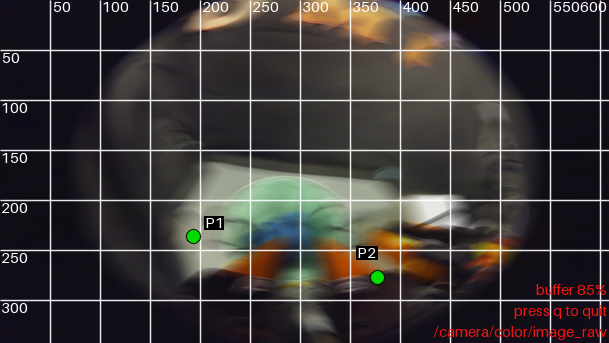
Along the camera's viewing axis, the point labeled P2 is 66 mm out.
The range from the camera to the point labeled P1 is 595 mm.
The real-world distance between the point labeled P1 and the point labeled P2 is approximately 892 mm.
